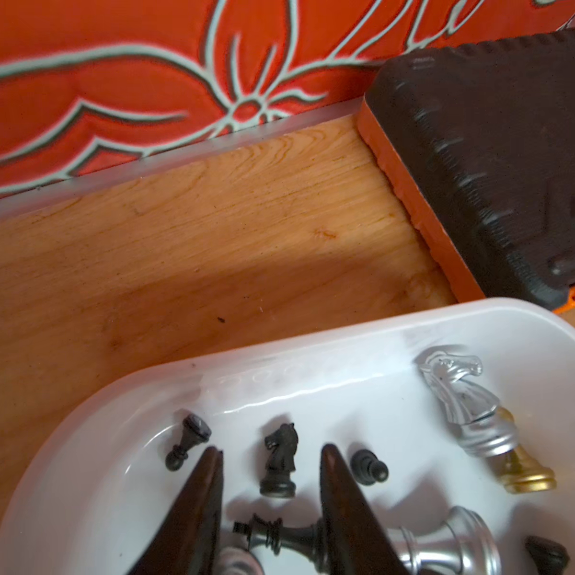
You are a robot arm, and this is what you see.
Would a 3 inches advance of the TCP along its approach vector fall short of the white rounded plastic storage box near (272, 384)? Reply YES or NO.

NO

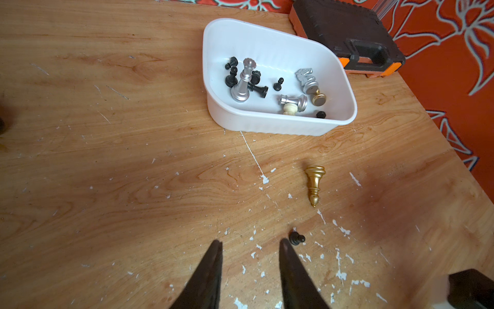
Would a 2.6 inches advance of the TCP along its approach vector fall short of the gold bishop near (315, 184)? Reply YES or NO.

YES

